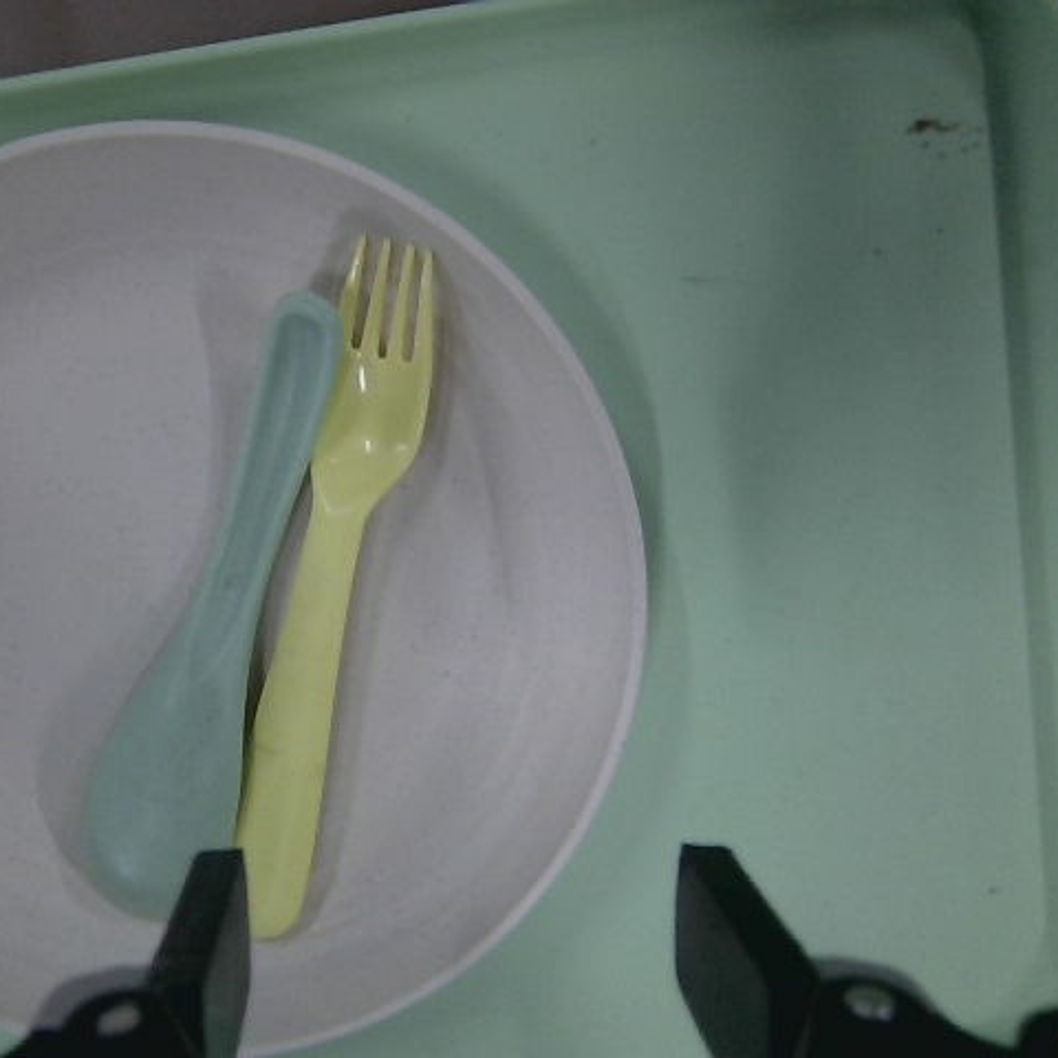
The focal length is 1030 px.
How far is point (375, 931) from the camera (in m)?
0.247
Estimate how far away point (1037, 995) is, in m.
0.255
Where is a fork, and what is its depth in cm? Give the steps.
Location: (371, 430)
Endpoints: (265, 938), (404, 247)
Size in pixels = √((404 − 265)² + (938 − 247)²) = 705 px
Actual size ≈ 15.9 cm
Distance = focal length × actual size / size in pixels = 1030 × 15.9 / 705 = 23.2 cm
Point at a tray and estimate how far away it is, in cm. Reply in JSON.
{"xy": [792, 221], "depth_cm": 23.0}
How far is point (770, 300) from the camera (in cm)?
23.2
